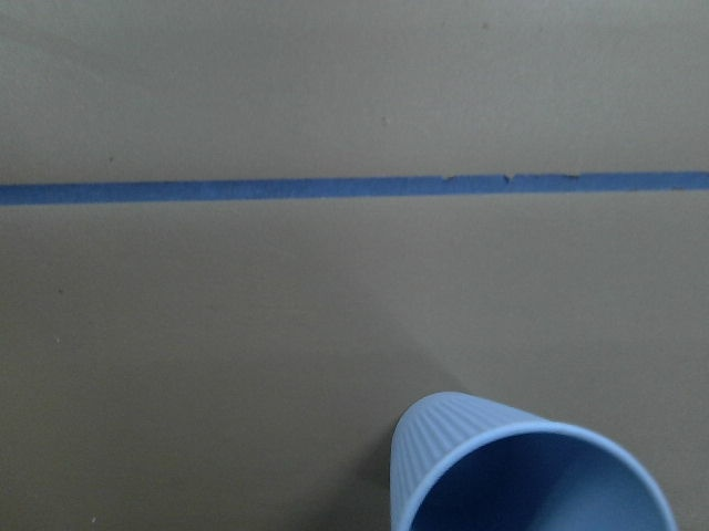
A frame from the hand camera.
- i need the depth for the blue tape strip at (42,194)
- 24.5cm from the camera.
